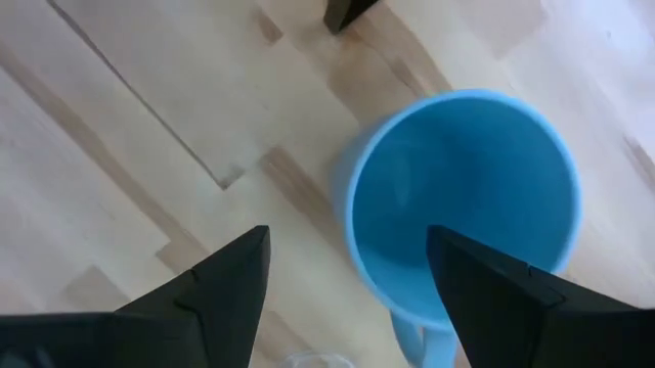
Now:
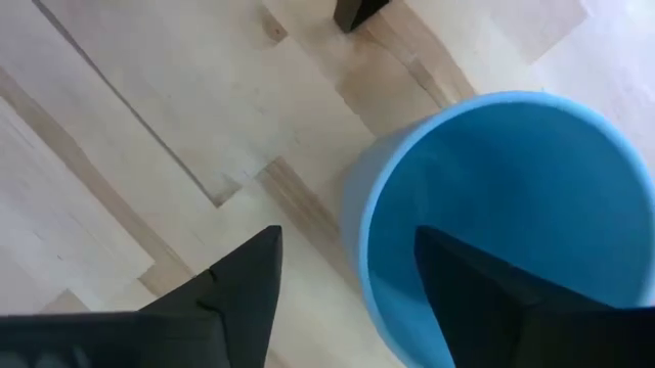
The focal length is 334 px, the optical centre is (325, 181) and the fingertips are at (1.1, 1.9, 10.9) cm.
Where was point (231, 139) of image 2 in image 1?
[235, 130]
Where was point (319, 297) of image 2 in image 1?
[314, 266]
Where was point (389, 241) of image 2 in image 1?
[374, 216]
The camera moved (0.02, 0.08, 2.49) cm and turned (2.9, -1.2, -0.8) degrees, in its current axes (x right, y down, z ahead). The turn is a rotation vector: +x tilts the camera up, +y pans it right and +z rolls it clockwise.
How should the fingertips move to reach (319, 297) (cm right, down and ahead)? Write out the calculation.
Match in image 1: (314, 266)
Lens distortion: small
With the camera's turn undone = (314, 266) rotated by (-2.9, 1.2, 0.8) degrees = (320, 284)
Shift in y = 284 - 297 = -13 px
Pixels from centre = 284 - 181 = 103 px
Depth = (focal length * move down - pixels from centre * move ahead) / shift = (334 * 0.08 - 103 * 2.49) / (-13) = (26.72 - 256.47) / (-13) = -229.75 / (-13) = 17.7 cm
Right of the camera = (x - centre x) * depth / focal length = (319 - 325) * 17.7 / 334 = -0.3 cm
Down from the camera = (y - centre y) * depth / focal length = (297 - 181) * 17.7 / 334 = 6.1 cm
Offset = (right, down, depth) - fingertips = (-0.3, 6.1, 17.7) - (1.1, 1.9, 10.9) = (-1.4, 4.2, 6.8) cm
Would the fingertips close on that exact spot? no
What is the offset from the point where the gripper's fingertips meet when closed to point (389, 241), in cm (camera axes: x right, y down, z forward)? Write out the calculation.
Match in image 1: (374, 216)
Lens distortion: small
With the camera's turn undone = (374, 216) rotated by (-2.9, 1.2, 0.8) degrees = (381, 234)
Shift in x = 381 - 389 = -8 px, too small to triangulate
Depth by eye ≈ 17.9 cm
Right of the camera = (x - centre x) * depth / focal length = (389 - 325) * 17.9 / 334 = 3.4 cm
Down from the camera = (y - centre y) * depth / focal length = (241 - 181) * 17.9 / 334 = 3.2 cm
Offset = (right, down, depth) - fingertips = (3.4, 3.2, 17.9) - (1.1, 1.9, 10.9) = (2.3, 1.3, 7.0) cm
Would the fingertips close on that exact spot? no
